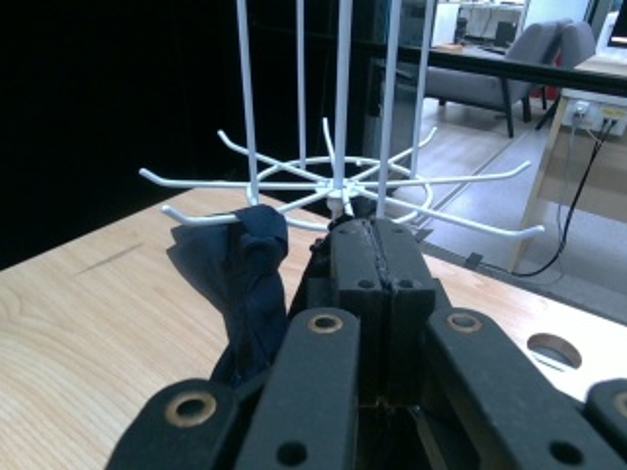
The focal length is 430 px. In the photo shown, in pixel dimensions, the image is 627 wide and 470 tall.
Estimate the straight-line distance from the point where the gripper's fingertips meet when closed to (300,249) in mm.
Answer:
433

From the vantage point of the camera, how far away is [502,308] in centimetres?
45.7

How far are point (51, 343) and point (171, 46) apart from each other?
103.4cm

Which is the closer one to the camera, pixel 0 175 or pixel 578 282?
pixel 0 175

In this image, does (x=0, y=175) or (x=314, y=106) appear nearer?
(x=0, y=175)

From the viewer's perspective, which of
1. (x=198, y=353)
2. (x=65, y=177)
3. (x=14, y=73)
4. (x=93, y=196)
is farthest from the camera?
(x=93, y=196)

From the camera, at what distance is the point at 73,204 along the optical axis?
1.128 meters

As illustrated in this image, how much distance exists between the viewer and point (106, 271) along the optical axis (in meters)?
0.500

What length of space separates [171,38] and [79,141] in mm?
387

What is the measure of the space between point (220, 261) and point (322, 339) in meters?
0.142

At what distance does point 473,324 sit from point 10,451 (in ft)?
1.226

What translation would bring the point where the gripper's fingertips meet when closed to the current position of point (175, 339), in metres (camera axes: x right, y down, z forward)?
(-0.145, 0.093, 0.299)

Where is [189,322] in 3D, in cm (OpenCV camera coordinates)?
(-12.4, 8.7, 43.1)

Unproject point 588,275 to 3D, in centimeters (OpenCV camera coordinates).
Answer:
(106.6, 15.6, 159.0)

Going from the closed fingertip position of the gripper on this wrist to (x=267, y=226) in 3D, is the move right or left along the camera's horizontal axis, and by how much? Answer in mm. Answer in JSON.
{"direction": "left", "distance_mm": 33}

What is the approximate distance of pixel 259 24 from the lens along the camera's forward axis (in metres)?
1.327

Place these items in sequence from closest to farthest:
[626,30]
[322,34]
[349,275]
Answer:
1. [349,275]
2. [322,34]
3. [626,30]

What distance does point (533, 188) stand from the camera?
141.0 cm

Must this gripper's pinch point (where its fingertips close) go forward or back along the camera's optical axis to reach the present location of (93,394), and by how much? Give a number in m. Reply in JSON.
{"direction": "forward", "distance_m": 0.245}

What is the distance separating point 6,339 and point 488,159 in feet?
8.581

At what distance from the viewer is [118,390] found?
14.19 inches

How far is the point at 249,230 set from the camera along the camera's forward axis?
0.584 feet

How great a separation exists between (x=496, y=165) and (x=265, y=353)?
2612mm

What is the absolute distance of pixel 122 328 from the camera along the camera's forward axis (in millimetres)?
422

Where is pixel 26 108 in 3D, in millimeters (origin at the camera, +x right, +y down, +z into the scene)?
(-629, -278, 960)

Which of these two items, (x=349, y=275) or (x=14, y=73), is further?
(x=14, y=73)

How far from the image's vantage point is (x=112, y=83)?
3.616 ft
